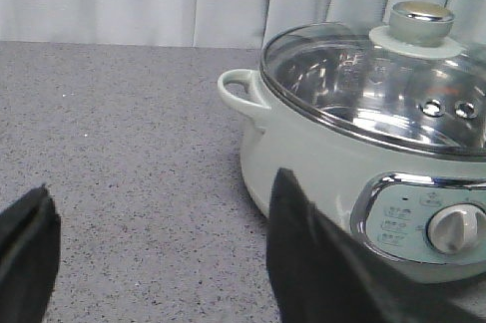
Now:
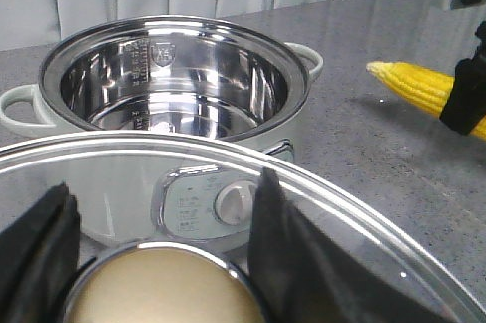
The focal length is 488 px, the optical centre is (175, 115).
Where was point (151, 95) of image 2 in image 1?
[359, 110]
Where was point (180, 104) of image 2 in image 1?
[388, 126]
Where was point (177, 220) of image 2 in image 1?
[380, 229]
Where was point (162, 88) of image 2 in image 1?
[371, 105]
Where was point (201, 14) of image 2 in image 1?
hidden
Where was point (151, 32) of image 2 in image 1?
[373, 46]
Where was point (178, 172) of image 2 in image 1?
[394, 178]
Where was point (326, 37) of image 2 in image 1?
out of view
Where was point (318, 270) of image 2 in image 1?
on the gripper
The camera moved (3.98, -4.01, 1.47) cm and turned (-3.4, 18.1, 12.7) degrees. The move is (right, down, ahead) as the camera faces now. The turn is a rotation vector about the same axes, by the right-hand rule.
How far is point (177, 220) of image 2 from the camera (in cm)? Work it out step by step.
In image 1: (380, 229)
Lens distortion: small
With the camera's turn undone = (380, 229) rotated by (3.4, -18.1, -12.7) degrees = (230, 164)
Shift in y = 164 - 220 = -56 px
Pixels from centre = 164 - 115 = 49 px
Depth = (focal length * move down - pixels from centre * move ahead) / shift = (488 * (-4.01) - 49 * 1.47) / (-56) = (-1956.88 - 72.03) / (-56) = -2028.91 / (-56) = 36.2 cm
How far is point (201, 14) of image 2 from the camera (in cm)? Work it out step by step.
In image 1: hidden, so can't triangulate
Estimated depth ≈ 87.9 cm
